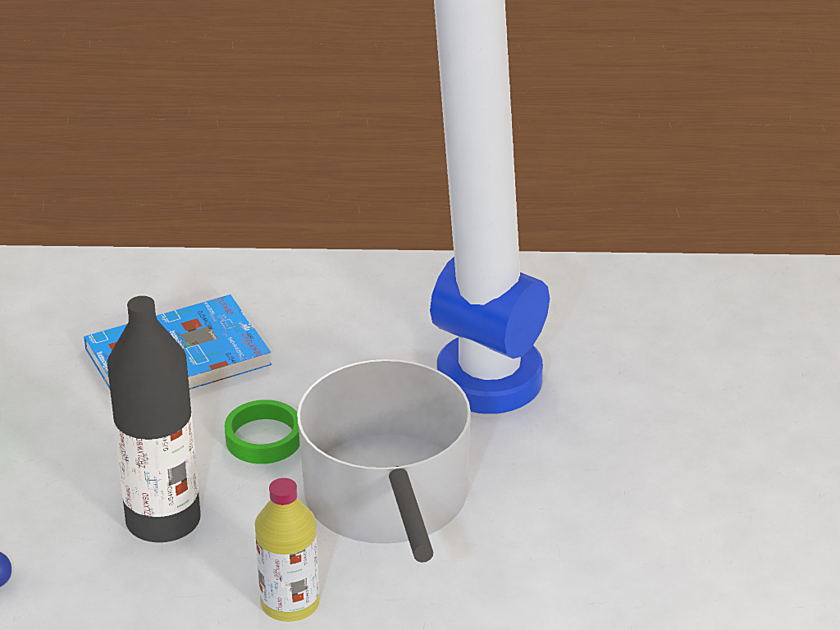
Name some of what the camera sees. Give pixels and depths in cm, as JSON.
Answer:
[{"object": "bottle", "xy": [287, 554], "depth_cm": 260.9}]

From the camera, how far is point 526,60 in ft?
16.605

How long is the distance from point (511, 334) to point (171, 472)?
450mm

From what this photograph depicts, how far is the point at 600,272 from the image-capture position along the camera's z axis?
3.186 m

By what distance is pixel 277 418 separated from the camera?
2.947 meters

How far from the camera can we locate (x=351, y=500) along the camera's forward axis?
8.980 ft

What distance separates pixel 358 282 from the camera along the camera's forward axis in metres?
3.175

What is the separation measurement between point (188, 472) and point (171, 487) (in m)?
0.027

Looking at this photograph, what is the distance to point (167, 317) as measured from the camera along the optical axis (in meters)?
3.086

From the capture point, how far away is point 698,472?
2.861m

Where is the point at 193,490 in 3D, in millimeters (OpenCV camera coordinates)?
(-260, 201, 2762)

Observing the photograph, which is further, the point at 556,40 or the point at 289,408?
the point at 556,40

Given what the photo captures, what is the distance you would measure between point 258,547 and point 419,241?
1.962 m

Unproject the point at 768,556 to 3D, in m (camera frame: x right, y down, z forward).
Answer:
(0.397, 0.275, 2.743)

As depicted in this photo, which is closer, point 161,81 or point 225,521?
point 225,521

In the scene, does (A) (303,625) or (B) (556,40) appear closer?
(A) (303,625)

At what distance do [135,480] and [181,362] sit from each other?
6.33 inches

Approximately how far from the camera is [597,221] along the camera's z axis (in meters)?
4.584
